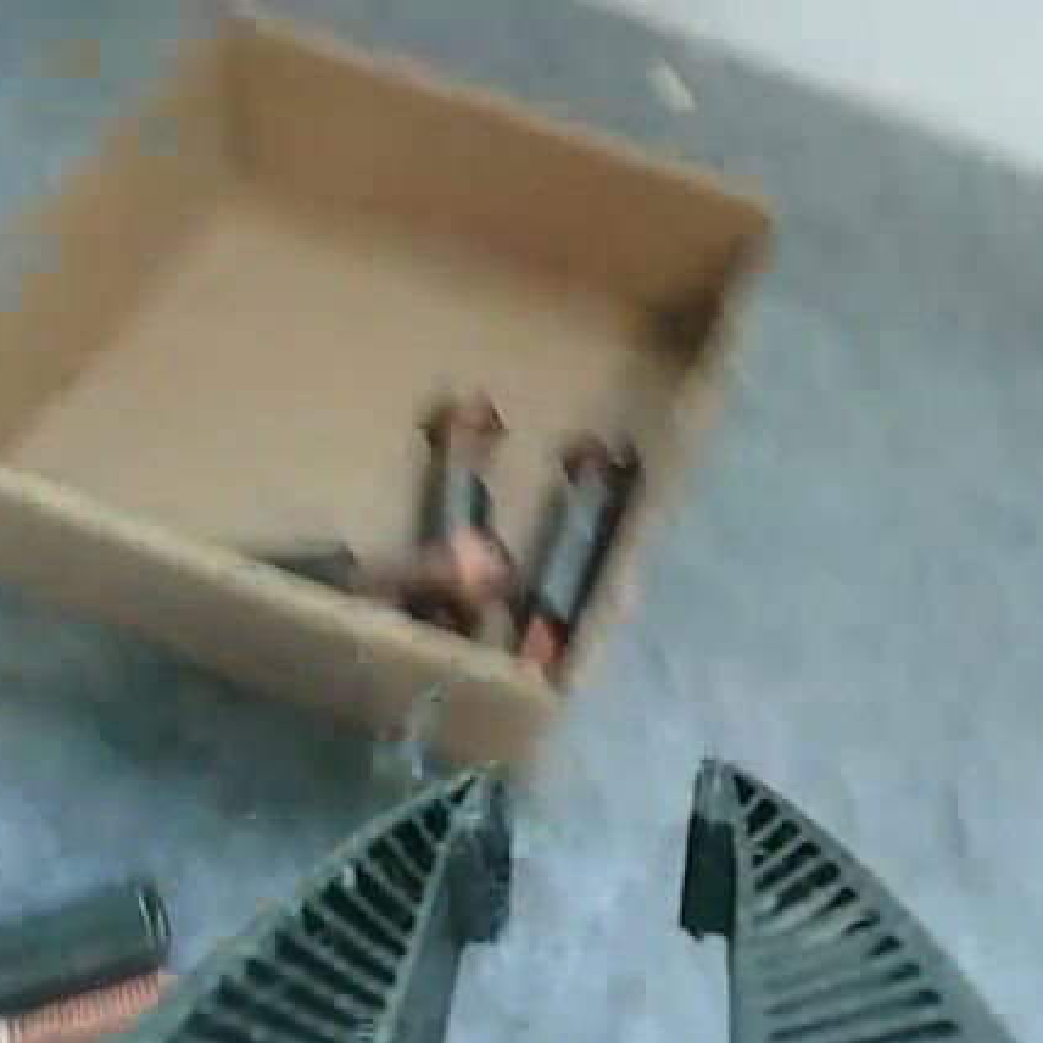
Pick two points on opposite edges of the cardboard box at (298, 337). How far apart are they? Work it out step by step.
Actual size ≈ 15.0 cm
Endpoints: (172, 647), (408, 67)
Size in the image = √((408 − 172)² + (647 − 67)²) = 626 px
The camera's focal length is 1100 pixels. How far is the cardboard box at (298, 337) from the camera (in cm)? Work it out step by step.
Distance from the camera = focal length × actual size / size in the image = 1100 × 15.0 / 626 = 26.4 cm
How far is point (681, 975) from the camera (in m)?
0.221
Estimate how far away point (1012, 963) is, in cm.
22.8
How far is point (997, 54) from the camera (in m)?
0.343
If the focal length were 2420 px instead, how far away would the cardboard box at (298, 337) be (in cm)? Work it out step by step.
Distance from the camera = focal length × actual size / size in the image = 2420 × 15.0 / 626 = 58.0 cm
